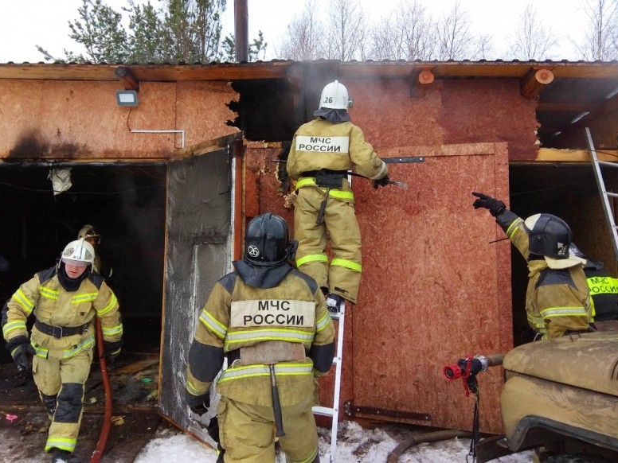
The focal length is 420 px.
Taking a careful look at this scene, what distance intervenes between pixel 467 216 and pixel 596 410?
8.37 feet

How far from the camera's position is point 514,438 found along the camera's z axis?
2.42 m

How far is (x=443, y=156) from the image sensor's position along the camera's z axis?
446cm

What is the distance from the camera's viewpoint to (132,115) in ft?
16.5

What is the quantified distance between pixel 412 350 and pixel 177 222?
2.90 meters

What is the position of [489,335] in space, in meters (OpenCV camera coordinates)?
(1.82, 1.05, 4.24)

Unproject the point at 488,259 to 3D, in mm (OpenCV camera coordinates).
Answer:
(1836, 289, 4306)

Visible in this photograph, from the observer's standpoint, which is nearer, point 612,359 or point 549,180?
point 612,359

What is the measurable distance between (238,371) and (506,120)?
4164 millimetres

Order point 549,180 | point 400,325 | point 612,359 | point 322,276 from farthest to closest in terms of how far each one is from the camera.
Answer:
1. point 549,180
2. point 400,325
3. point 322,276
4. point 612,359

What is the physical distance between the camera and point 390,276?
4.48m

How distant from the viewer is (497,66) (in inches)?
175

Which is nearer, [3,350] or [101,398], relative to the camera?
[101,398]

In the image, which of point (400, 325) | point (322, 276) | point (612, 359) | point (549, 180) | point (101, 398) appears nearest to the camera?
point (612, 359)

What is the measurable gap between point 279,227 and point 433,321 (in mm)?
2515

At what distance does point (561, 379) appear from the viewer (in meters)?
2.26

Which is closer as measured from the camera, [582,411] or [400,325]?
[582,411]

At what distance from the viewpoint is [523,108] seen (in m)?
4.85

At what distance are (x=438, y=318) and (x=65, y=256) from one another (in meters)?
3.68

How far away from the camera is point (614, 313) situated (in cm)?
375

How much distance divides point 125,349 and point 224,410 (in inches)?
247

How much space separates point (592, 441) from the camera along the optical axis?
2.04m

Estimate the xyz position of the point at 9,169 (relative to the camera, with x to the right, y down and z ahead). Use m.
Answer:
(-4.63, -0.95, 6.53)
